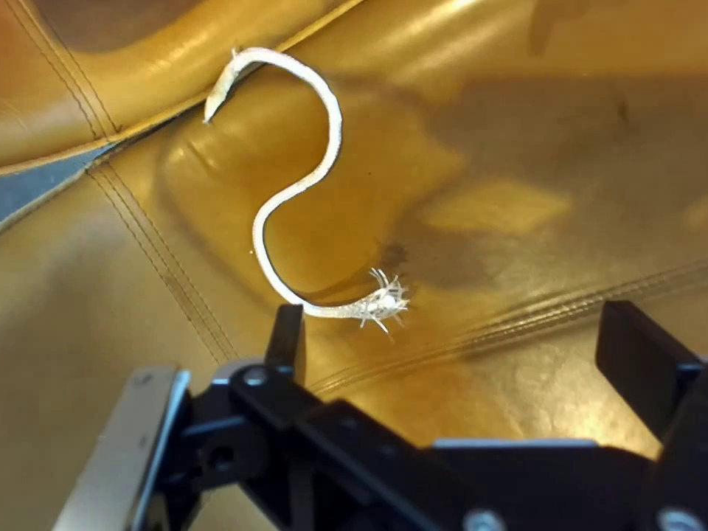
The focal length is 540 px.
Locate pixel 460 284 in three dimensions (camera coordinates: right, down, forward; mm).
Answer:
(65, 12, 332)

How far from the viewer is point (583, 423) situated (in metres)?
0.353

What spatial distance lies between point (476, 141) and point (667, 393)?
19.9 cm

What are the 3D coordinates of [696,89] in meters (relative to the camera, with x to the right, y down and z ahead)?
(0.169, -0.087, 0.267)

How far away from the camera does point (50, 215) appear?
0.287 meters

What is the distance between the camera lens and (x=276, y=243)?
0.342 meters

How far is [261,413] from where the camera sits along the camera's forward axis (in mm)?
104

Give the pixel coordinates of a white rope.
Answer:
(334, 136)

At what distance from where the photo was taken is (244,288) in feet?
1.150

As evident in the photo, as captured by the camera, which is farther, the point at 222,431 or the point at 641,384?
the point at 641,384

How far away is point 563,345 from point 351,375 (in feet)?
0.456

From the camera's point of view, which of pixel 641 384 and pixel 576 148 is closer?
pixel 641 384

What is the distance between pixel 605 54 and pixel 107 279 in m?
0.288

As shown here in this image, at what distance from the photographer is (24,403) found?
0.259m

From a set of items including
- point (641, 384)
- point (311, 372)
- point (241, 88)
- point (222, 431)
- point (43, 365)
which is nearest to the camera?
point (222, 431)

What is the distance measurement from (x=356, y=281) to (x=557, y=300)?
12.2 cm

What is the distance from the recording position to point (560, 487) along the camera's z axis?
8.3cm

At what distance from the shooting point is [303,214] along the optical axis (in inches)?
13.06
